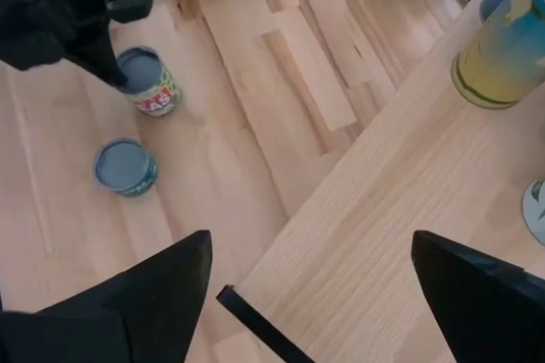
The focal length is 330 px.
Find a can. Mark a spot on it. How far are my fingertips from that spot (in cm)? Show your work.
Where the fingertips would meet: pixel (317, 242), depth: about 10.9 cm
Can: pixel (151, 90), depth: about 38.4 cm
Ahead = object depth - fingertip depth = 38.4 - 10.9 = 27.5 cm
Right of the fingertips: about -16.7 cm
Down from the fingertips: about -13.0 cm
Distance = sqrt(ahead^2 + right^2 + down^2) = sqrt(27.5^2 + (-16.7)^2 + (-13.0)^2) = 34.7 cm
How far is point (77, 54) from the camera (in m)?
0.33
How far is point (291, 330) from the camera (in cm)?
23.1
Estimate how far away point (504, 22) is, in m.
0.23
